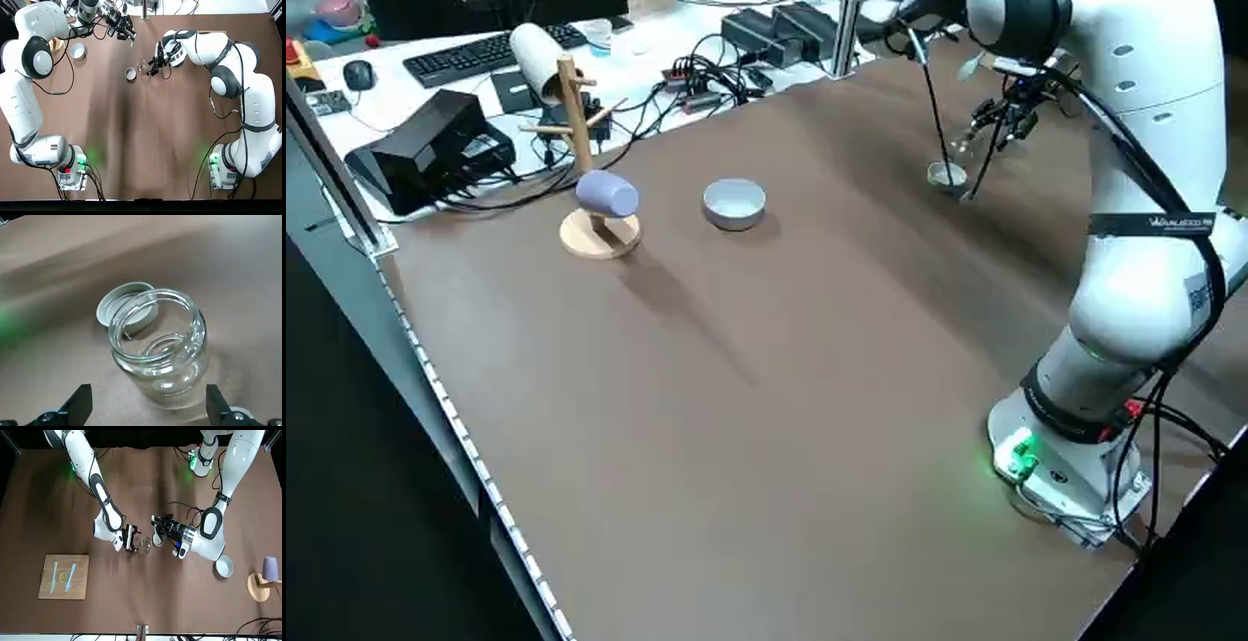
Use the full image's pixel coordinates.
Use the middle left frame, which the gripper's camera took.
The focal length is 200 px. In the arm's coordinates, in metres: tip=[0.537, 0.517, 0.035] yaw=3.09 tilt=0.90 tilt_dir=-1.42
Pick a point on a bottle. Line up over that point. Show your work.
Bottle: at (159, 348)
Spot straight below the gripper: (161, 401)
Error right in the picture ~ -0.002 m
Error up in the picture ~ 0.059 m
Picture right, in the arm's axes = (cos(yaw), sin(yaw)) = (cos(3.09), sin(3.09)) = (-0.999, 0.052)
Picture up, in the arm's axes = (-sin(yaw), cos(yaw)) = (-0.052, -0.999)
Move = error right * picture right + error up * picture up = -0.002 * (-0.999, 0.052) + 0.059 * (-0.052, -0.999) = (-0.001, -0.059) m
Target = tip + move = (0.537, 0.517) + (-0.001, -0.059) = (0.536, 0.458) m
Distance to move = sqrt((-0.001)**2 + (-0.059)**2) = 0.059 m
Already lined up (within 0.02 m)? 0.059 >= 0.02, so no
